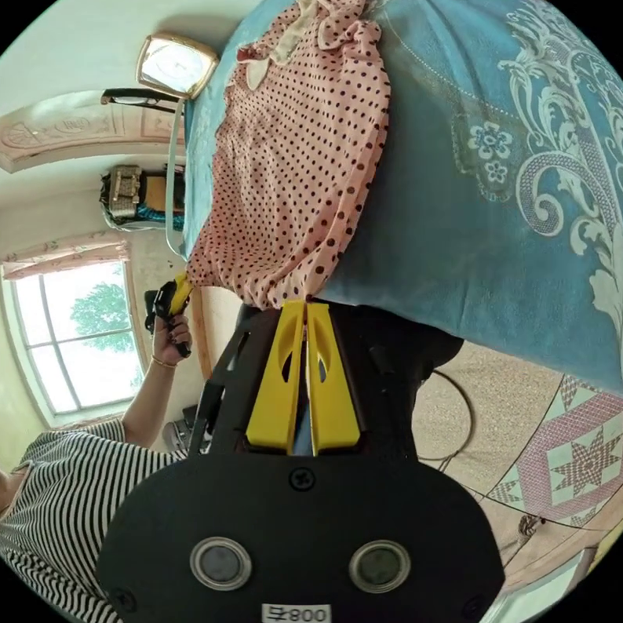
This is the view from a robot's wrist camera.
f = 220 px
Prompt: Guess how far the spot at pixel x=341, y=173 is from the lens. Give it in centimetres.
Response: That's 23.3 centimeters.

Prompt: Guess how far the spot at pixel x=244, y=134 is from the lens. Give it in centimetres.
Response: That's 39.2 centimeters.

Prompt: Guess how far the spot at pixel x=383, y=253 is from the lens. Give it in centimetres.
Response: That's 22.7 centimeters.

Prompt: Guess how far the spot at pixel x=125, y=391 is from the lens. Give it in centimetres.
Response: That's 305.8 centimeters.

Prompt: Guess how far the spot at pixel x=465, y=158 is from the lens. Give it in centimetres.
Response: That's 14.2 centimeters.

Prompt: Guess how far the spot at pixel x=260, y=444 is from the lens. Give it in centimetres.
Response: That's 5.8 centimeters.

Prompt: Please tell me the depth of the spot at pixel x=346, y=269 as seen from the camera. Give it in centimetres.
Response: Looks like 26.4 centimeters.

